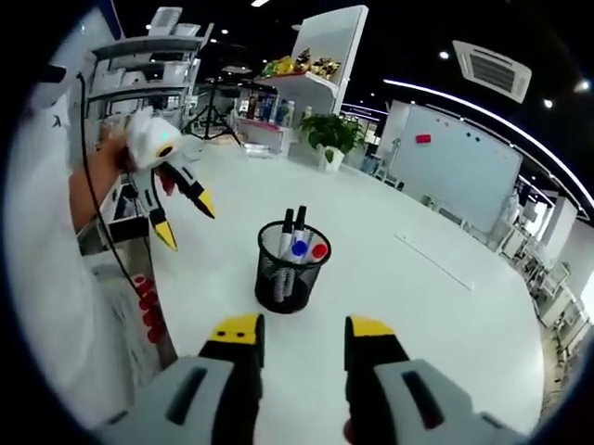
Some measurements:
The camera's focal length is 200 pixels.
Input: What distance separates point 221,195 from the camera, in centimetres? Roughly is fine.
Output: Approximately 49cm.
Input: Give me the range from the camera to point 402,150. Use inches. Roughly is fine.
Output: Approximately 48in.
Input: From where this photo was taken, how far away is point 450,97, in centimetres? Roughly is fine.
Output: Estimated at 248cm.
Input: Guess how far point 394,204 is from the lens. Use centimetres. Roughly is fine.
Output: Approximately 80cm.
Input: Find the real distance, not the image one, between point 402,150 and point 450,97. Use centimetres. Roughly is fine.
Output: Close to 319cm.
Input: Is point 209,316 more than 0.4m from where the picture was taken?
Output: No.
